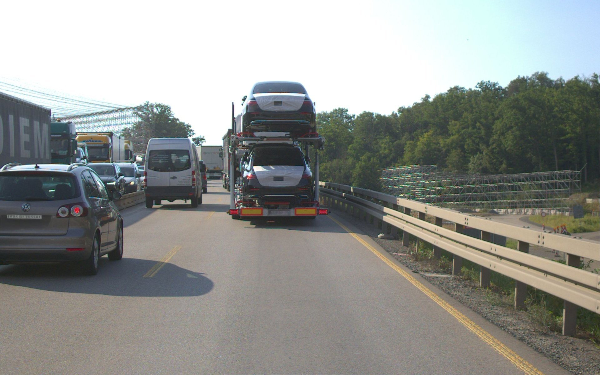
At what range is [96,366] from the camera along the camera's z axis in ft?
27.3

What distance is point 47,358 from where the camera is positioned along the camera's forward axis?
855 centimetres

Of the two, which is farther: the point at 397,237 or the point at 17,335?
the point at 397,237

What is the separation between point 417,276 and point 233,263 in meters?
3.37

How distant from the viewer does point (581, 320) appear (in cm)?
1047

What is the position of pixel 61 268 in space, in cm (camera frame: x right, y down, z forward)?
(-312, 111, 1411)

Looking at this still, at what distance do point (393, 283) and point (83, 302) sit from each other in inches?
174

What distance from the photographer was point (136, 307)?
38.6ft

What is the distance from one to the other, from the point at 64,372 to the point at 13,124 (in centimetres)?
2968

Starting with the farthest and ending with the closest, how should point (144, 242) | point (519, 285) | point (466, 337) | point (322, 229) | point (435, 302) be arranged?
point (322, 229), point (144, 242), point (519, 285), point (435, 302), point (466, 337)

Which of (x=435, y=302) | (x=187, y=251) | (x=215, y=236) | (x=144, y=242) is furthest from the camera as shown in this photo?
(x=215, y=236)

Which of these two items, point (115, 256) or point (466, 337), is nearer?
point (466, 337)

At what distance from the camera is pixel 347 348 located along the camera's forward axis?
9.24 m

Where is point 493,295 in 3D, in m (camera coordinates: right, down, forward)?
(2.38, 1.35, 13.02)

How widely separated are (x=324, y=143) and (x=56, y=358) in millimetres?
22371

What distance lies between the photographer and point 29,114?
130 feet

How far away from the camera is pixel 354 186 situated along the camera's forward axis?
37.3 m

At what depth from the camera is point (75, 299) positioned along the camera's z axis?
1248 centimetres

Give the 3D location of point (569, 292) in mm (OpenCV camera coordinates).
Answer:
(2463, 979, 9713)

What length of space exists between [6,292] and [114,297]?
4.82 ft

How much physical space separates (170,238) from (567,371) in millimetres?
15386

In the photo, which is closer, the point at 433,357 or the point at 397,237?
the point at 433,357

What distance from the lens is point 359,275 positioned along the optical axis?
15510 mm
